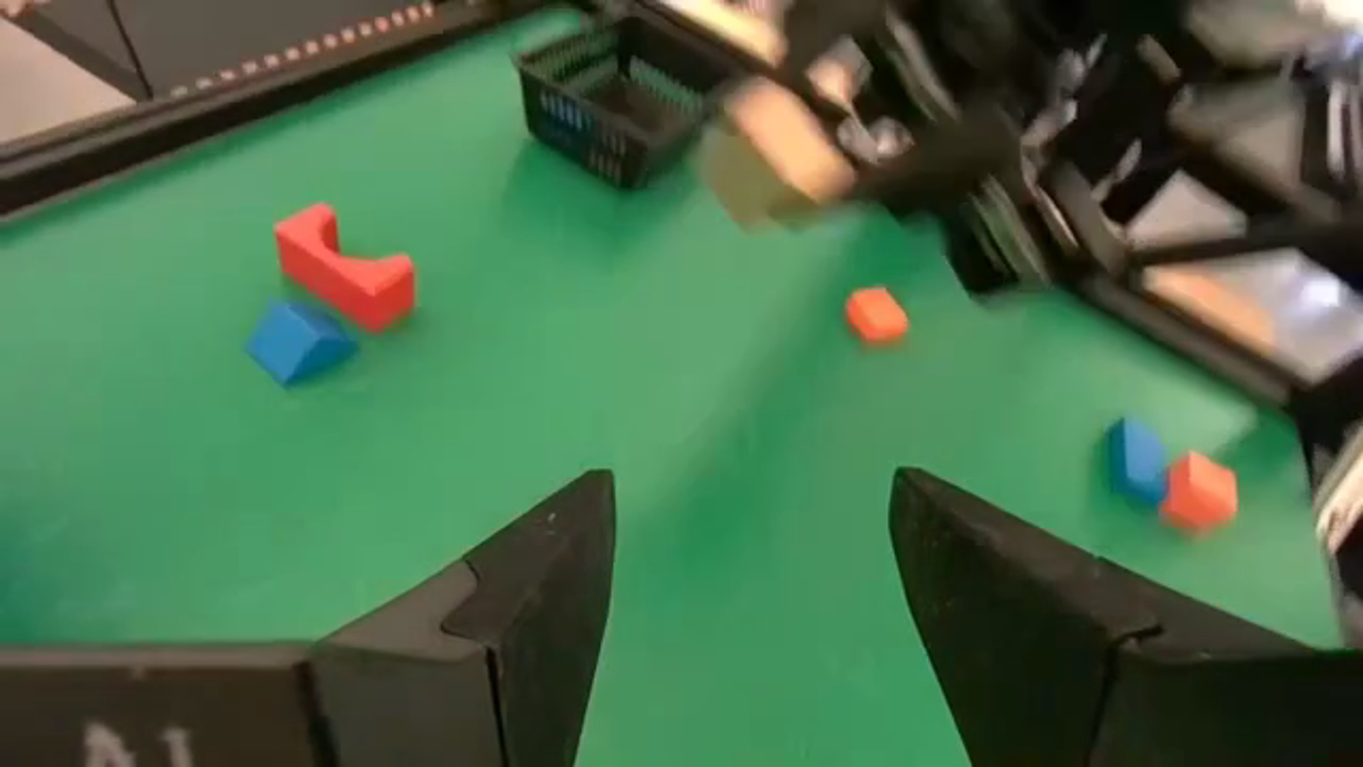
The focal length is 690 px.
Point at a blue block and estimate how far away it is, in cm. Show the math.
Position in the image: (301, 344)
Edges: (267, 312), (324, 369)
Size in the image = √((324 − 267)² + (369 − 312)²) = 81 px
Physical size ≈ 3.5 cm
Distance = focal length × physical size ÷ size in the image = 690 × 3.5 ÷ 81 = 29.8 cm
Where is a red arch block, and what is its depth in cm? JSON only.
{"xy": [367, 288], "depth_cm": 32.2}
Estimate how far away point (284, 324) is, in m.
0.31
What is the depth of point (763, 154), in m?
0.19
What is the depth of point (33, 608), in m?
0.23
